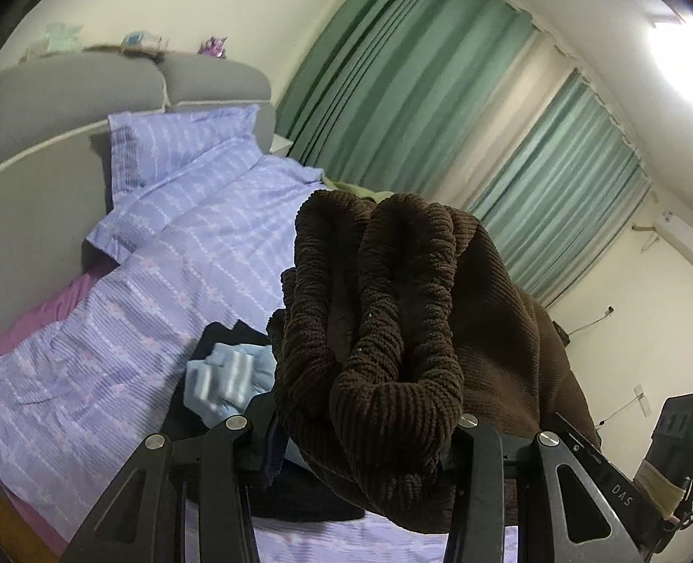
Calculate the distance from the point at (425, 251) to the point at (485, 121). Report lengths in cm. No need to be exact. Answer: Around 239 cm, point to point.
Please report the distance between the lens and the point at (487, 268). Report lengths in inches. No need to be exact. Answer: Around 5 in.
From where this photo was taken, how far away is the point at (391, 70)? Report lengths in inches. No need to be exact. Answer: Estimated at 68 in.
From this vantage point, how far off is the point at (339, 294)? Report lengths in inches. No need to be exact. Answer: 4 in from the camera.
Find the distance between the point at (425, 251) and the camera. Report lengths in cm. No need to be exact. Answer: 9 cm or so.
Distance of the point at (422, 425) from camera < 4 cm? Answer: No
